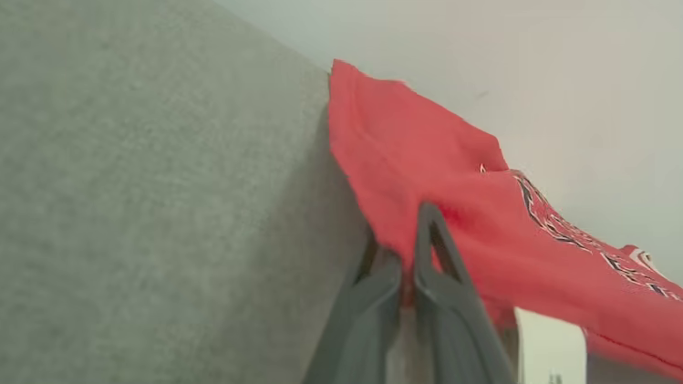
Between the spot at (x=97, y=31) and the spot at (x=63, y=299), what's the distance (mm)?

Approximately 99 millimetres.

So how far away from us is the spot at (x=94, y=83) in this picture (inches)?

Looks like 6 inches.

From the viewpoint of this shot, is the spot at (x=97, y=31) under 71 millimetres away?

nope

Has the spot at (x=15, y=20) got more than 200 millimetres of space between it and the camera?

nope

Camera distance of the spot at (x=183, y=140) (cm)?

The depth is 15 centimetres.

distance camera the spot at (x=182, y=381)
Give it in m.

It's roughly 0.10 metres from the lens.

